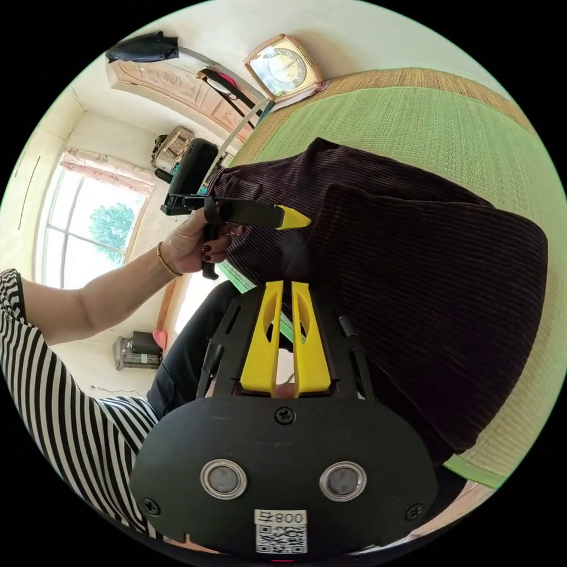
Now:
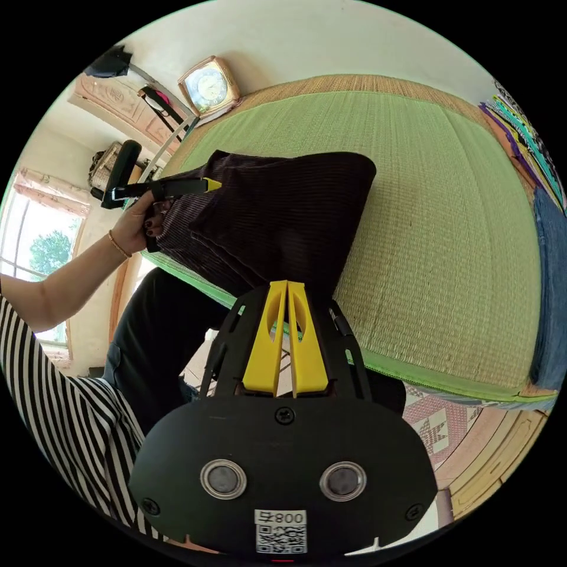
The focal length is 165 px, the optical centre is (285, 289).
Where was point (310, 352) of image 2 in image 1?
moved
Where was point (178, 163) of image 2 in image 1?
[253, 149]
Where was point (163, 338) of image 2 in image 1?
hidden
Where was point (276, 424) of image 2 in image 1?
on the gripper
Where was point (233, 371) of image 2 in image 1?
on the gripper
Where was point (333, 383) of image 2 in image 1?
on the gripper
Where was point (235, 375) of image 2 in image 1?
on the gripper
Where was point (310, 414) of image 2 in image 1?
on the gripper
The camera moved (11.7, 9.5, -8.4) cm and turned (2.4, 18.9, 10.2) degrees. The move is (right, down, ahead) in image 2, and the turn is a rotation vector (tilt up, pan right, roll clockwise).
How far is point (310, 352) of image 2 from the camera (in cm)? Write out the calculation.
Match in image 1: it moved, so can't triangulate
Estimated depth ≈ 7.2 cm
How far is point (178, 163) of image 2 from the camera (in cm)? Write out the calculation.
Match in image 1: (253, 149)
Lens distortion: too large to triangulate
Estimated depth ≈ 55.8 cm
